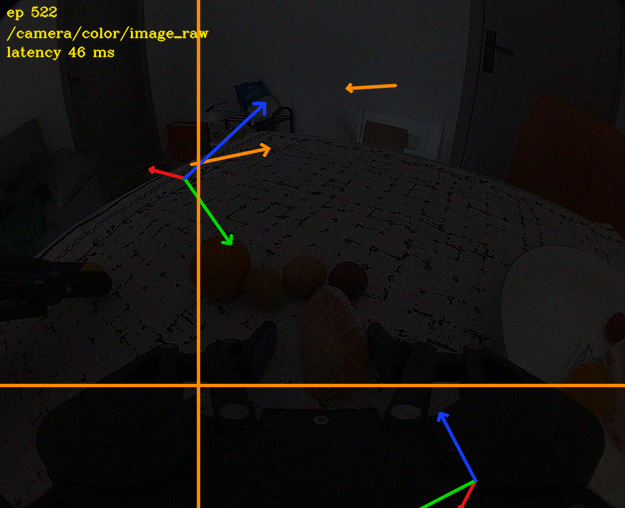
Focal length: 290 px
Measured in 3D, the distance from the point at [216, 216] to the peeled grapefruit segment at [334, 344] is 18.7 cm.
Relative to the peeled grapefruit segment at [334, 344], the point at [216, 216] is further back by 13.6 cm.
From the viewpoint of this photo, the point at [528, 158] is 44.3 cm away.
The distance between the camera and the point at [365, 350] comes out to 12.4 cm.
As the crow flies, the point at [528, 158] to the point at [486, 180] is 22.4 cm.
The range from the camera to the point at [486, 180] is 34.6 cm.
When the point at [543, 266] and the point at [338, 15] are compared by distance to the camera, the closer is the point at [543, 266].
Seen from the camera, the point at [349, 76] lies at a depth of 143.5 cm.
